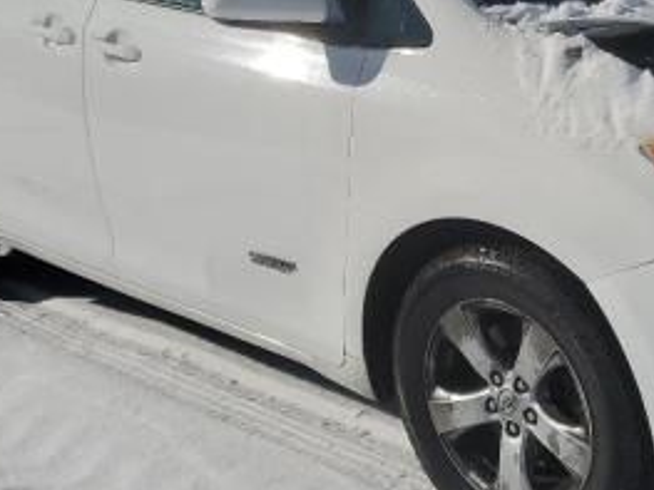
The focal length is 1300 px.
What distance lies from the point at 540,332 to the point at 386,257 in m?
0.46

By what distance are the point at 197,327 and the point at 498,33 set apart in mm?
1929

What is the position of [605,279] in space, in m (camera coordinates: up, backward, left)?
(-0.07, -2.54, -0.55)

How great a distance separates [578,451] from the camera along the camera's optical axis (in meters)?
2.75

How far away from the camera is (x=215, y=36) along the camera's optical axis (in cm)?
338

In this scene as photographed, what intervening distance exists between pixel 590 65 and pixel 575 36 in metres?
0.13

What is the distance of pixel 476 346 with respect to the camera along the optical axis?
9.49 ft

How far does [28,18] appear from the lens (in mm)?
4009

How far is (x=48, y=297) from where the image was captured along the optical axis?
487 cm

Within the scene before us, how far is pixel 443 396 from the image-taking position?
118 inches

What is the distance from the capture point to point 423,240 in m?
2.95

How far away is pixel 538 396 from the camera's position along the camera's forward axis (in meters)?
2.80

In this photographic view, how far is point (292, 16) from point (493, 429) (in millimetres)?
1057

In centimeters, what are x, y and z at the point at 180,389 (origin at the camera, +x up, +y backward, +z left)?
(-42, -395, 43)

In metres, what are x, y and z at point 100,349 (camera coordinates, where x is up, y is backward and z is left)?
(-0.33, -4.31, 0.72)

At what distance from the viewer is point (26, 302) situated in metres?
4.85
